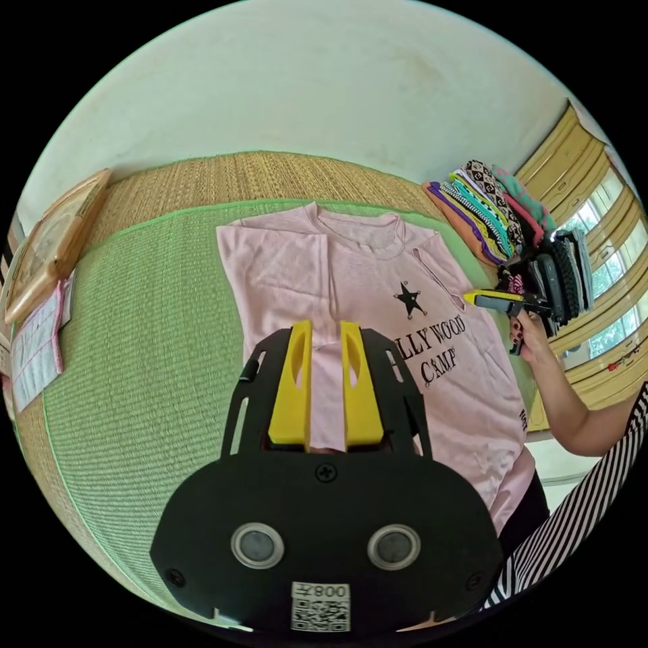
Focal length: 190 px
**Question:** What is the depth value of the spot at pixel <176, 250>? Answer in metres. Roughly is fine.
**Answer:** 0.19

**Question:** does the camera sit more than 0.2 metres from the spot at pixel <347, 167>
**Answer:** Yes.

**Question:** the spot at pixel <393, 447> vs the spot at pixel <371, 389>, which is further away
**Answer:** spot at pixel <371, 389>

**Question:** Find the distance between the spot at pixel <468, 356> and the camera. Answer in metres. Roughly is fine.
**Answer:** 0.29

**Question:** Which one is more in the foreground, the spot at pixel <384, 397> or the spot at pixel <438, 195>?
**Answer:** spot at pixel <384, 397>

